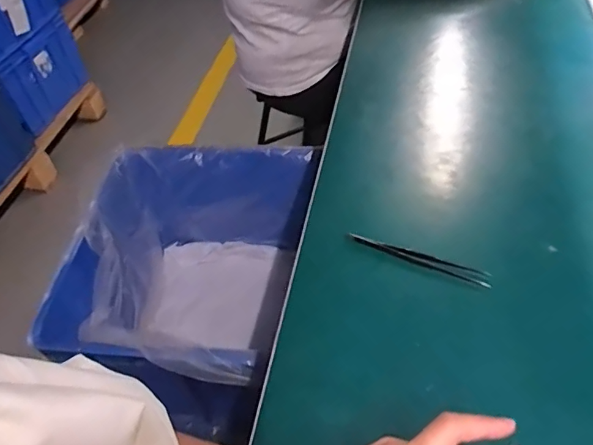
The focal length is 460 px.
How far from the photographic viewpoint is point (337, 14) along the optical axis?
973 mm

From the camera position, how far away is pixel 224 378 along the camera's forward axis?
1.863 ft

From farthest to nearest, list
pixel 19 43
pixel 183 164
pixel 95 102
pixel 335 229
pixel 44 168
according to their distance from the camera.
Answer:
pixel 95 102, pixel 44 168, pixel 19 43, pixel 183 164, pixel 335 229

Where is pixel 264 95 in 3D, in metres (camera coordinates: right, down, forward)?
(-0.076, -0.293, 1.067)

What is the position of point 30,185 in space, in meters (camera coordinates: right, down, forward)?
(-0.962, -0.133, 1.636)

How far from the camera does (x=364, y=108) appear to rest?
583mm

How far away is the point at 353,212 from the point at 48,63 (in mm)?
1630

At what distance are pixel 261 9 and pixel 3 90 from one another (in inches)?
38.35

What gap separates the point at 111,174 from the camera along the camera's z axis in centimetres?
83.8

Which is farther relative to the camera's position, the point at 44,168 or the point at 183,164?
the point at 44,168

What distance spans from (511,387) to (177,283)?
754mm

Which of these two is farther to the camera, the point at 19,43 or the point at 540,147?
the point at 19,43

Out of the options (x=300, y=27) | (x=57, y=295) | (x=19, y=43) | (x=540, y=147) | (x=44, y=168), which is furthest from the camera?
(x=44, y=168)

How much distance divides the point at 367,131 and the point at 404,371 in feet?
0.97

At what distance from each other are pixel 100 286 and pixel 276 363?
0.47 meters

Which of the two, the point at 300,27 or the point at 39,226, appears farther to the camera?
the point at 39,226

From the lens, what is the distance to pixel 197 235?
1.02m

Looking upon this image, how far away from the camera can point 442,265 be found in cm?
43.5

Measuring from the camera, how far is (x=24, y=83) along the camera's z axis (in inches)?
62.12

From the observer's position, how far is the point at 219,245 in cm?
101.0

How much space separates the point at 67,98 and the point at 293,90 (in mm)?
1236

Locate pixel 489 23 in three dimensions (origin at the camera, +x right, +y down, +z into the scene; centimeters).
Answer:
(29.7, -30.7, 73.1)

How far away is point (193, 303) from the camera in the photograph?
0.95 metres
